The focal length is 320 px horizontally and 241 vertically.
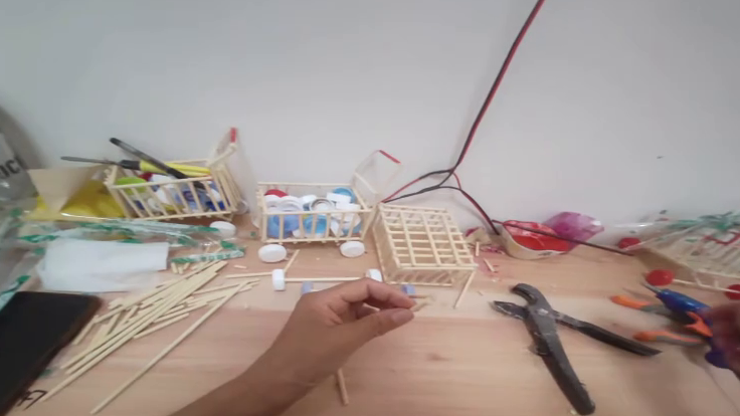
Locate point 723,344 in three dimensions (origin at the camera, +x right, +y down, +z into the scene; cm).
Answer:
(29.7, 15.1, 25.2)

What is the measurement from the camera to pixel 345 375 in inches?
9.98

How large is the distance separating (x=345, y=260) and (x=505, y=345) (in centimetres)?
23.0

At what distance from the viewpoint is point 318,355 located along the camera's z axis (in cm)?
18.7

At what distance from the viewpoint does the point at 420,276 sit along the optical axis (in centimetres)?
39.6

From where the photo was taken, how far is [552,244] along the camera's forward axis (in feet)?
1.645

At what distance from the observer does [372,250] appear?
0.445 meters

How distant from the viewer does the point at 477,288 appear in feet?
1.329

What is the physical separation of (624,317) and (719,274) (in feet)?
0.645

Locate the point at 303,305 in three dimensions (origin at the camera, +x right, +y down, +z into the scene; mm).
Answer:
(-48, 92, 215)

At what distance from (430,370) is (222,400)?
19.1cm

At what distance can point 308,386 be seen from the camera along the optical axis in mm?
178

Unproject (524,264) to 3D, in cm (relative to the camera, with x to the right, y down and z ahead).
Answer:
(23.8, 11.6, 48.7)

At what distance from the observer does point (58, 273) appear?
0.981 ft

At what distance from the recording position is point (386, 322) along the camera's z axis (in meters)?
0.216

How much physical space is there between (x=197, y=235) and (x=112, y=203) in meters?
0.126

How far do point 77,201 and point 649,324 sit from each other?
72.8cm
